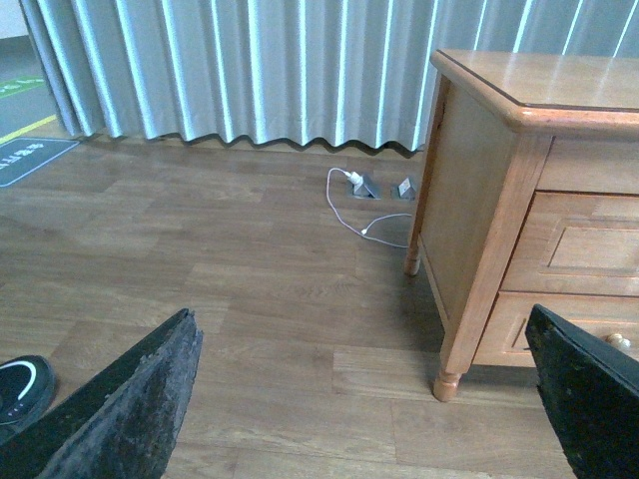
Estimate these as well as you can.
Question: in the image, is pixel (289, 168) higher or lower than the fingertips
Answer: higher

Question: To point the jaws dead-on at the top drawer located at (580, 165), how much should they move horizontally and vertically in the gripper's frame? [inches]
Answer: 10.8 inches right and 2.8 inches down

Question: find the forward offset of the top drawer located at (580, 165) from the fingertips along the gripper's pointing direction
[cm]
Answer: 33.5 centimetres

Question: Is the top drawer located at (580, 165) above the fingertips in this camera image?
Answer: yes

